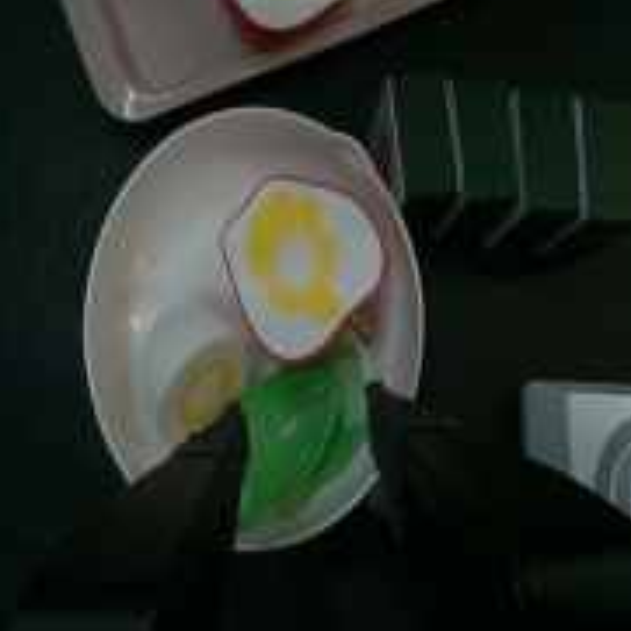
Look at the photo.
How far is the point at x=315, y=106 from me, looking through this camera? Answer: The distance from the camera to the point at x=315, y=106 is 8.7 in.
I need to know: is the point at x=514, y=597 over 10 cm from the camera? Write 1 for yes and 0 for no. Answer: 0
